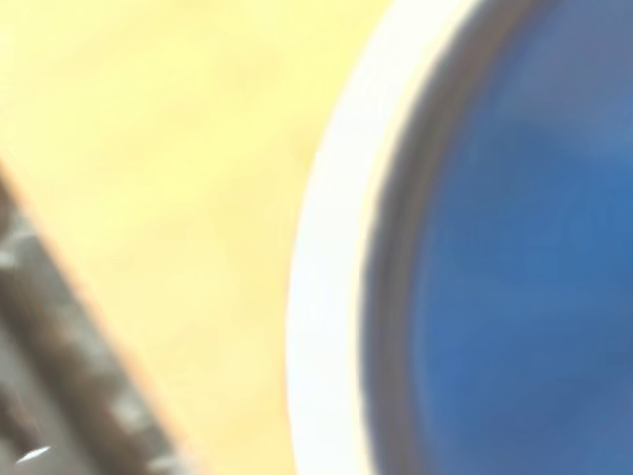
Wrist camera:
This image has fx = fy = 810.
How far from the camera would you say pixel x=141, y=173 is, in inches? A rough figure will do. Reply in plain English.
Measured from the camera, pixel x=141, y=173 is 6 in away.

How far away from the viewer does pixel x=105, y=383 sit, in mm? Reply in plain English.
Relative to the camera, pixel x=105, y=383 sits at a depth of 226 mm.

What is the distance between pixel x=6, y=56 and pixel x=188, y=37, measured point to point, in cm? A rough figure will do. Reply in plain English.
Between pixel x=6, y=56 and pixel x=188, y=37, the distance is 3 cm.

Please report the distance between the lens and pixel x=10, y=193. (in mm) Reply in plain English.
Pixel x=10, y=193 appears at a camera distance of 225 mm.

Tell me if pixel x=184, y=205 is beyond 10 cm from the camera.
Yep.

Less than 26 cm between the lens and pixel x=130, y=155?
Yep.

